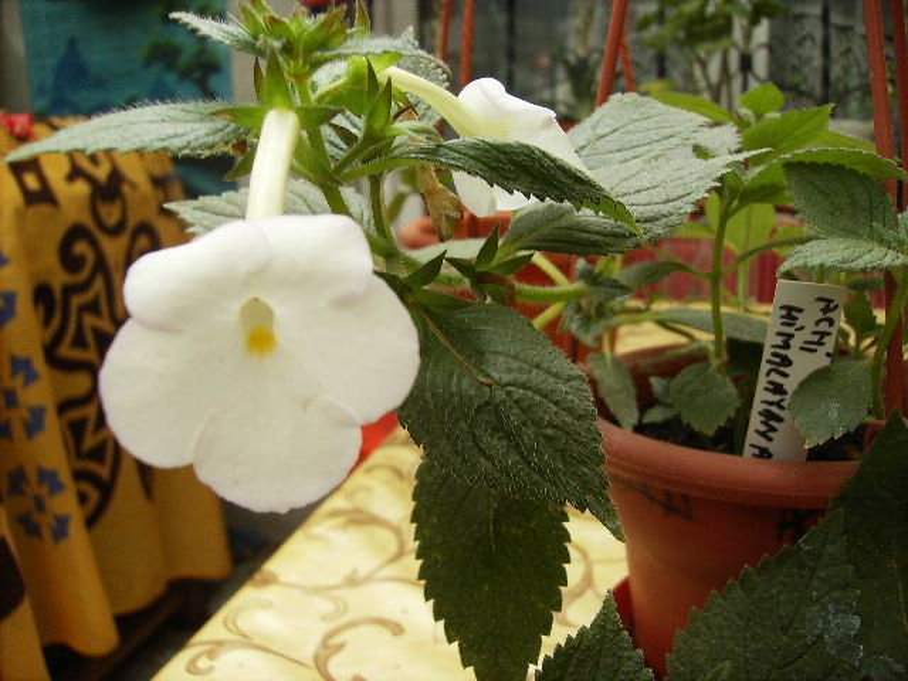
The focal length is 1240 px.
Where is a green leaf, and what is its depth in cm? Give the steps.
Location: (519, 172)
Edges: (400, 149), (630, 214)
Apparent size = √((630 − 400)² + (214 − 149)²) = 239 px
Physical size ≈ 4.8 cm
Depth = focal length × physical size / apparent size = 1240 × 4.8 / 239 = 24.9 cm
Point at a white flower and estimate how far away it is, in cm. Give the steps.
Location: (258, 358)
Edges: (111, 426), (395, 295)
Apparent size = √((395 − 111)² + (426 − 295)²) = 313 px
Physical size ≈ 5.5 cm
Depth = focal length × physical size / apparent size = 1240 × 5.5 / 313 = 21.8 cm
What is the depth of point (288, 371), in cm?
22.4
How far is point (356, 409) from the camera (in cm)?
21.9
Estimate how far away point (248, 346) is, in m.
0.22
